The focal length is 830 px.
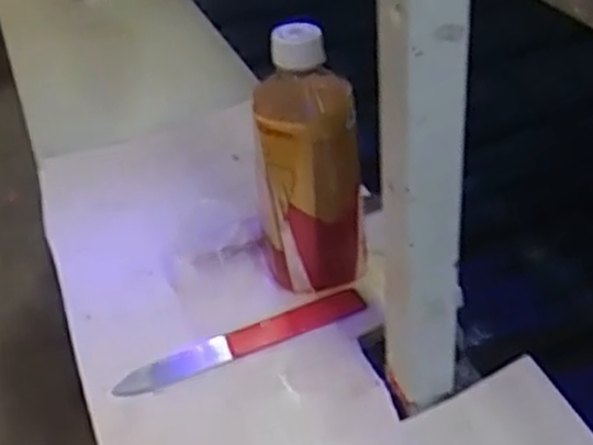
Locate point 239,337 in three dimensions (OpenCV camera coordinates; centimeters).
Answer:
(-3.7, 7.6, 55.5)

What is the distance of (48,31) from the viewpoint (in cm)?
93.7

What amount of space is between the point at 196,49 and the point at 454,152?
0.552 m

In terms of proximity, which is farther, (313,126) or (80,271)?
(80,271)

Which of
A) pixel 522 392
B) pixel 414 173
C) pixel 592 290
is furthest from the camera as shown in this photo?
pixel 592 290

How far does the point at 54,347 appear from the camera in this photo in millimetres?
1561

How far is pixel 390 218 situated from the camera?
1.389 ft

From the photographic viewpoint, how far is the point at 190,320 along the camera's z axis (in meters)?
0.566

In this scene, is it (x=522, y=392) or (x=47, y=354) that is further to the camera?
(x=47, y=354)

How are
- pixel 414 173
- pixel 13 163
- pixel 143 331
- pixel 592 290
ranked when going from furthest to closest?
pixel 13 163 > pixel 592 290 > pixel 143 331 > pixel 414 173

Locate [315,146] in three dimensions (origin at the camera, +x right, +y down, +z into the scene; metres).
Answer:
(0.012, -0.046, 0.504)

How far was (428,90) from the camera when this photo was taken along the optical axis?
1.226 ft

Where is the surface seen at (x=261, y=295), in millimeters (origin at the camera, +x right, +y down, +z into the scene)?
(-24, 50, 582)

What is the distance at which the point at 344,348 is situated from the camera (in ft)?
1.759

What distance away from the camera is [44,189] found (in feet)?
2.327

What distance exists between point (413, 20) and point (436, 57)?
24 mm

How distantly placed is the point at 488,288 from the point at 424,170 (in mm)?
283

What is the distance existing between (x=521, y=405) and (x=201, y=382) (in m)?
0.194

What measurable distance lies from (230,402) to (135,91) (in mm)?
419

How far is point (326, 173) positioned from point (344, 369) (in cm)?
12.3

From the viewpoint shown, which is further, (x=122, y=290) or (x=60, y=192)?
(x=60, y=192)

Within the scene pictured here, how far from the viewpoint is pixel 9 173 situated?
199.4 cm

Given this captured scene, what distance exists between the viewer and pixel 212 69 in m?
0.847
